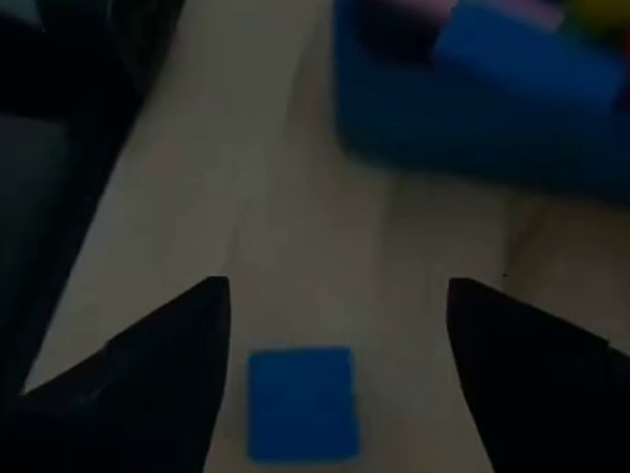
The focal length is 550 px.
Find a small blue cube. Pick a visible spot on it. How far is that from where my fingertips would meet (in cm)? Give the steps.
Where the fingertips would meet: pixel (343, 298), depth ≈ 10.9 cm
Small blue cube: pixel (303, 402), depth ≈ 15.0 cm
Forward = object depth − fingertip depth = 15.0 − 10.9 = 4.1 cm
Right of the fingertips ≈ -0.7 cm
Down from the fingertips ≈ 3.6 cm
Total distance = √(forward² + right² + down²) = √(4.1² + (-0.7)² + 3.6²) = 5.5 cm
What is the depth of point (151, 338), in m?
0.077
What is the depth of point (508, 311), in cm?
8.7
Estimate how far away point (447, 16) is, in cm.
20.2
